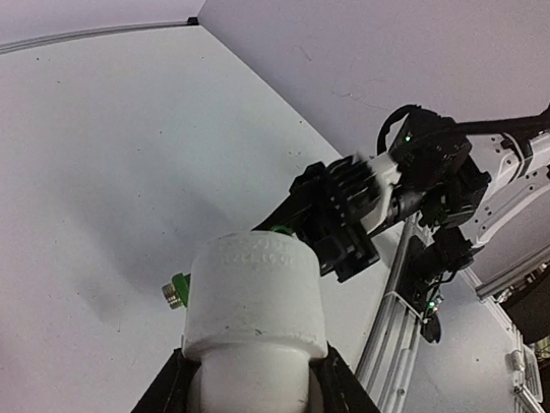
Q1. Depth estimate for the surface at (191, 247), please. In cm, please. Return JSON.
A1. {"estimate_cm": 41}

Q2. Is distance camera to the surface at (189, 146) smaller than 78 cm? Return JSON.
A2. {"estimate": true}

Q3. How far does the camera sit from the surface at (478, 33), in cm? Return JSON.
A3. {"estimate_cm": 56}

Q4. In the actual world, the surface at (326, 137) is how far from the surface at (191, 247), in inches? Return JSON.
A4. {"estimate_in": 19}

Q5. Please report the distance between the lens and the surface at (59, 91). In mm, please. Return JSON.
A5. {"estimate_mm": 415}

